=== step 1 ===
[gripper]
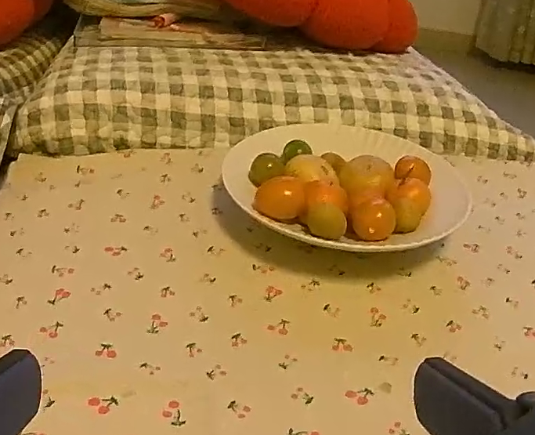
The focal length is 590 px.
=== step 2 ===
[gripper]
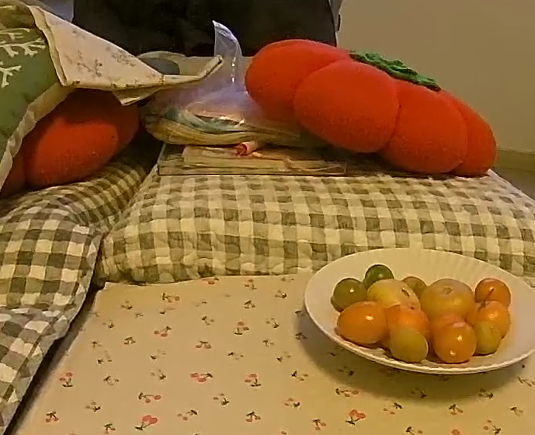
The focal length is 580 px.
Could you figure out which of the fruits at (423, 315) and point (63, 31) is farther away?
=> point (63, 31)
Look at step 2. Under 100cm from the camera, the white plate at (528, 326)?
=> Yes.
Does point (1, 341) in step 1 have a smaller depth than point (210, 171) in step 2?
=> Yes.
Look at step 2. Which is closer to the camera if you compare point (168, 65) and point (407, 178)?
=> point (407, 178)
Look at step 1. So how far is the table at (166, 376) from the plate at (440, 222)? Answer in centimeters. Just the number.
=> 24.8
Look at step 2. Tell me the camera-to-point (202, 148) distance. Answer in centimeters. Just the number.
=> 80.9
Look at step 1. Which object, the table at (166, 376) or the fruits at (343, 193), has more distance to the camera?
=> fruits
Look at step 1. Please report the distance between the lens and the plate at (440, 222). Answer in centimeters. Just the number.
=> 45.5
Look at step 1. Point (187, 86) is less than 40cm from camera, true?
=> No.
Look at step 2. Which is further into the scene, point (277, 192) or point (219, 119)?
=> point (219, 119)
